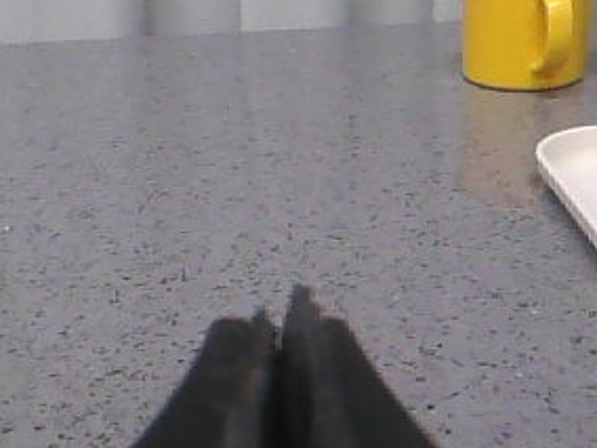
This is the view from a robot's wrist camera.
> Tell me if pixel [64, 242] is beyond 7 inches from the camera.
yep
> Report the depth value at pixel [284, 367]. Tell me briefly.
Close to 4.6 inches.
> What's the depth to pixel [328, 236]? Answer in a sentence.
That's 15.4 inches.
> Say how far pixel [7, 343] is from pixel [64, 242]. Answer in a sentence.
I'd say 3.0 inches.
